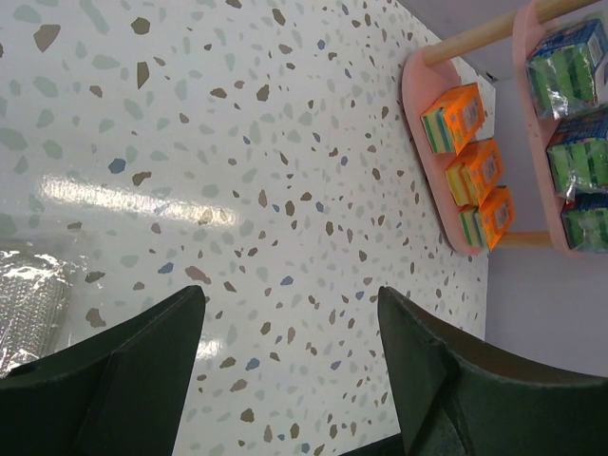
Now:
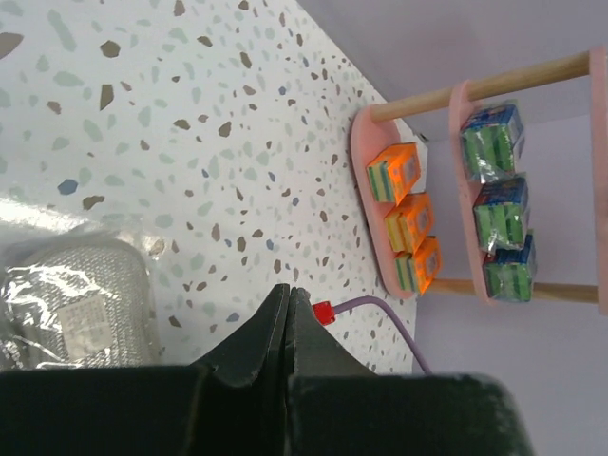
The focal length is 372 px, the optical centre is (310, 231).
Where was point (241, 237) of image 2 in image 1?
[289, 202]
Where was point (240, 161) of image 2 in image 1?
[282, 124]
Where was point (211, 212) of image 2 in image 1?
[256, 178]
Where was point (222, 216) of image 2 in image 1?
[268, 181]
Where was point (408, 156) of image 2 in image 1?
[469, 99]
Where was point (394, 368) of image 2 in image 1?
[464, 326]
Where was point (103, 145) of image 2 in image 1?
[144, 123]
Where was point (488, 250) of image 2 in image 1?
[566, 196]
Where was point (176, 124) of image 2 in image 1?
[212, 94]
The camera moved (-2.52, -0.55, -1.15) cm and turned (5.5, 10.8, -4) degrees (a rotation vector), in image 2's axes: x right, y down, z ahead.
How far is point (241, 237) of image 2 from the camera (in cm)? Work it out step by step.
Match in image 1: (289, 202)
Lens distortion: small
Corrected for the turn = (289, 202) rotated by (-5.5, -10.8, 4) degrees = (218, 234)
Disparity in x = 218 - 241 = -23 px
Pixels from centre = 218 - 310 = -92 px
Depth = (focal length * move right - pixels from centre * move ahead) / disparity = (372 * (-2.52) - (-92) * (-1.15)) / (-23) = (-937.44 - 105.8) / (-23) = -1043.24 / (-23) = 45.4 cm
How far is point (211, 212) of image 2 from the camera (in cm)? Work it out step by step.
Match in image 1: (256, 178)
Lens distortion: small
Corrected for the turn = (256, 178) rotated by (-5.5, -10.8, 4) degrees = (185, 206)
Disparity in x = 185 - 211 = -26 px
Pixels from centre = 185 - 310 = -125 px
Depth = (focal length * move right - pixels from centre * move ahead) / disparity = (372 * (-2.52) - (-125) * (-1.15)) / (-26) = (-937.44 - 143.75) / (-26) = -1081.19 / (-26) = 41.6 cm
